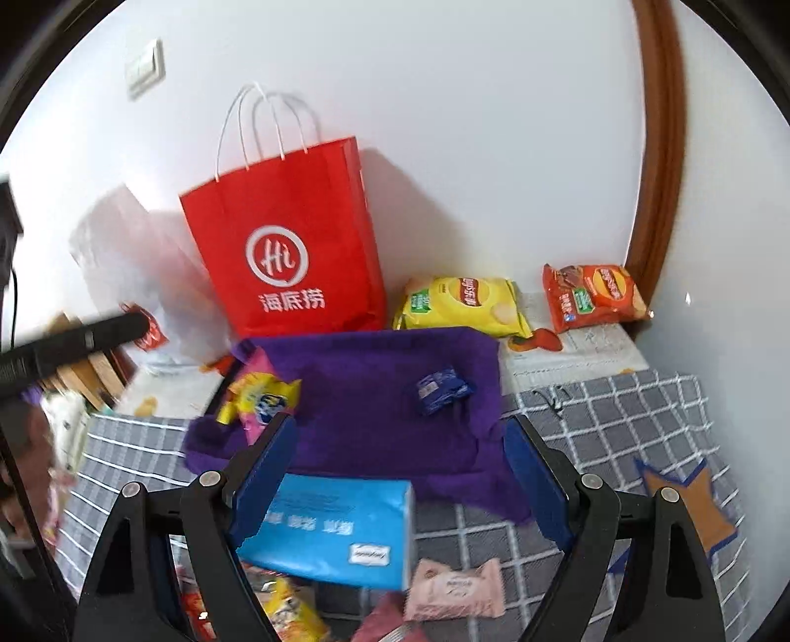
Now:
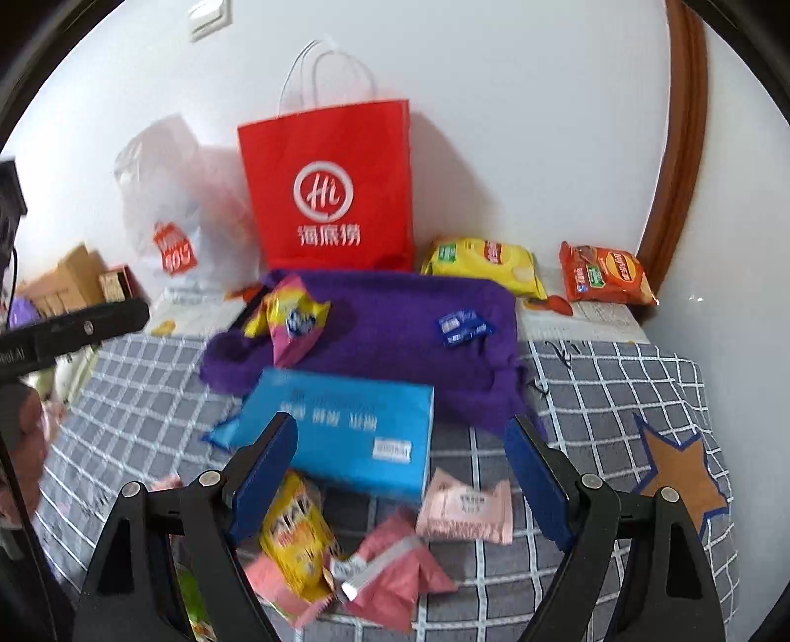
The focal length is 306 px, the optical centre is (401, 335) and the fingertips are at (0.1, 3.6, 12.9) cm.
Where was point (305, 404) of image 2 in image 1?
[282, 510]
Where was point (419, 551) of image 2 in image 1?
[411, 637]
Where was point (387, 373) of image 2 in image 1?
[366, 452]
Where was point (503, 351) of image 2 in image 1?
[484, 421]
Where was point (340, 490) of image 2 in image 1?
[331, 580]
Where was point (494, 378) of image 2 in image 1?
[477, 450]
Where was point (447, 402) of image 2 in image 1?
[429, 485]
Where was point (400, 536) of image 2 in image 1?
[388, 631]
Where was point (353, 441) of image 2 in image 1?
[331, 544]
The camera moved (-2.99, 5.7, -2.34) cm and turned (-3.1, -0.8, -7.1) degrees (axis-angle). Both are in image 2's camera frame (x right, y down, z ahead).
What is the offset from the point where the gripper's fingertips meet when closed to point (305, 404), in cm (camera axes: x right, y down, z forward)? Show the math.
In image 1: (282, 510)
Lens distortion: too large to triangulate
Depth ≈ 22.5 cm
Right of the camera ≈ -7.4 cm
Down from the camera ≈ 5.4 cm
From the fingertips = (right, down, depth) - fingertips = (-7.4, 5.4, 22.5) - (0.1, 3.6, 12.9) = (-7.5, 1.8, 9.6) cm
Would the fingertips close on that exact spot? no
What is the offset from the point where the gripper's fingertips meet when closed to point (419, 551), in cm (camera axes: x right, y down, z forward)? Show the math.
In image 1: (411, 637)
Lens distortion: too large to triangulate
Depth ≈ 15.1 cm
Right of the camera ≈ 1.1 cm
Down from the camera ≈ 13.1 cm
From the fingertips = (right, down, depth) - fingertips = (1.1, 13.1, 15.1) - (0.1, 3.6, 12.9) = (1.0, 9.5, 2.2) cm
Would the fingertips close on that exact spot? no
